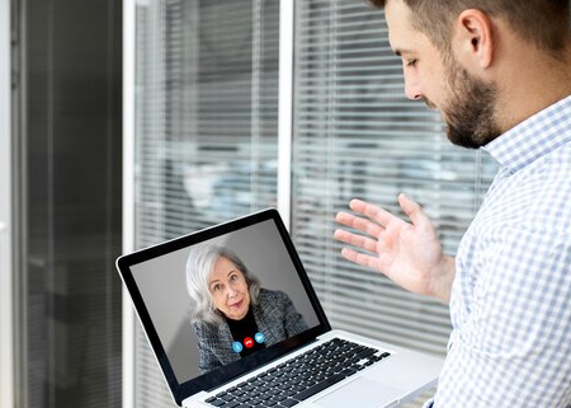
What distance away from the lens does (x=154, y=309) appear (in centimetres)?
138

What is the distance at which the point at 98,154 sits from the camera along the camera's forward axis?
364 centimetres

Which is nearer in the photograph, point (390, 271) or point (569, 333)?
point (569, 333)

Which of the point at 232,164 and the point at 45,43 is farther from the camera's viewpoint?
the point at 45,43

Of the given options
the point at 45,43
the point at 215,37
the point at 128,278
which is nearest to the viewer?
the point at 128,278

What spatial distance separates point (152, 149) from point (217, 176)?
1.22 ft

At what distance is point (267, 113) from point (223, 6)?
0.38 metres

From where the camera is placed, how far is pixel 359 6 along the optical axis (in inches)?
80.5

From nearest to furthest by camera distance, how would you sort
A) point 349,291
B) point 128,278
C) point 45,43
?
point 128,278 → point 349,291 → point 45,43

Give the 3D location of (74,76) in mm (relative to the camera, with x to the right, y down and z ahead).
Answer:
(-897, -538, 3545)

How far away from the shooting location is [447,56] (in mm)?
1031

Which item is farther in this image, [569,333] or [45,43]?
[45,43]

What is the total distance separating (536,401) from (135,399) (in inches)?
88.1

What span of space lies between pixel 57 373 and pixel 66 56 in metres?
1.37

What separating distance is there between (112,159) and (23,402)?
113 cm

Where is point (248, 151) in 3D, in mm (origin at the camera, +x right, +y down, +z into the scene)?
(-109, -151, 2418)

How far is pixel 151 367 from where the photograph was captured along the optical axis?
2868mm

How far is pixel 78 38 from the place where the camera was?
354 cm

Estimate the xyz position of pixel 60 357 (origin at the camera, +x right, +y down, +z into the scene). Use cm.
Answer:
(-99, 67, 365)

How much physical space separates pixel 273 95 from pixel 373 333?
0.72 meters

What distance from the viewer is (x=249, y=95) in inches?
94.5

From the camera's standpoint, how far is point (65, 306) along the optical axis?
11.9 feet

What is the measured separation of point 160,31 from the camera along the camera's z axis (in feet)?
9.02
